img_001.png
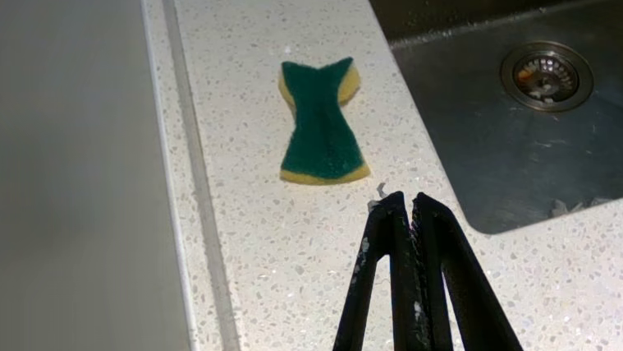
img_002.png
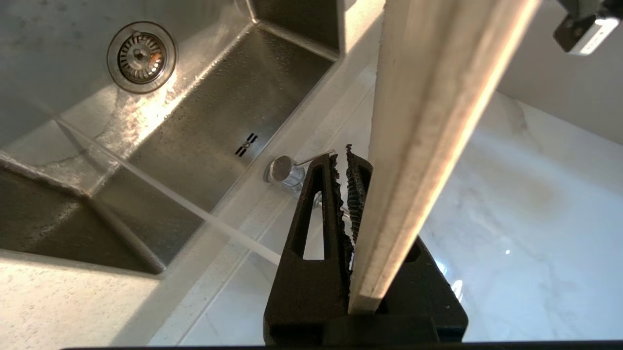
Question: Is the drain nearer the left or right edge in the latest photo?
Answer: left

